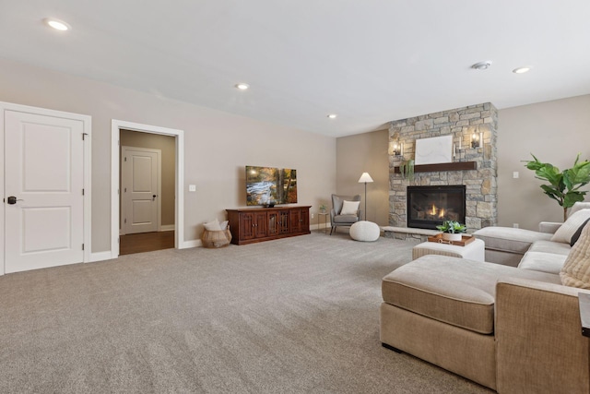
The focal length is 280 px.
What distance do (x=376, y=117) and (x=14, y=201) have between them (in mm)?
5921

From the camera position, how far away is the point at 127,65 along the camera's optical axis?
11.1 ft

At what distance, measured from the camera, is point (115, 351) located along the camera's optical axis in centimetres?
171

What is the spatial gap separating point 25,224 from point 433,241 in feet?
16.5

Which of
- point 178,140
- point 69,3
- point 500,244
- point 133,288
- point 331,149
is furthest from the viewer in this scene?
point 331,149

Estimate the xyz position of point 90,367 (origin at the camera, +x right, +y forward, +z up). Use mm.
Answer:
(-1152, 1553, -962)

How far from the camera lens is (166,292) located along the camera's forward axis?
272cm

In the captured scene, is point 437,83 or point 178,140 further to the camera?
point 178,140

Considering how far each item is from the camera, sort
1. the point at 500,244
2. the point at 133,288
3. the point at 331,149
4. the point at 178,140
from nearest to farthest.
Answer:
the point at 133,288
the point at 500,244
the point at 178,140
the point at 331,149

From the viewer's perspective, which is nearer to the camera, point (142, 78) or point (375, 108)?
point (142, 78)

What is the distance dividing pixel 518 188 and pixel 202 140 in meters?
5.82

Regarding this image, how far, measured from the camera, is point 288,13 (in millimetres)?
2412

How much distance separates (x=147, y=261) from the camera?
390cm

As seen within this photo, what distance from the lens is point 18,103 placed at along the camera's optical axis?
3.37 meters

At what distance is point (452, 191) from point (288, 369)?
505 centimetres

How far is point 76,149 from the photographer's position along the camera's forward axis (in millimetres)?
3748

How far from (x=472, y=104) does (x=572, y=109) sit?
1446 millimetres

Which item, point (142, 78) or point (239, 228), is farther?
point (239, 228)

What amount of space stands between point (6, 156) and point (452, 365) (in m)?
4.85

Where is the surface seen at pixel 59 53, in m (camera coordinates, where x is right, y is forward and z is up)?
(-2.66, 3.11, 1.62)

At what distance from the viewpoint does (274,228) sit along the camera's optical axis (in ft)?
18.7

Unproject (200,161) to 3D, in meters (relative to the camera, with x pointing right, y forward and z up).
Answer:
(-1.73, 5.05, 0.66)

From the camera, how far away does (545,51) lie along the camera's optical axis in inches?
121
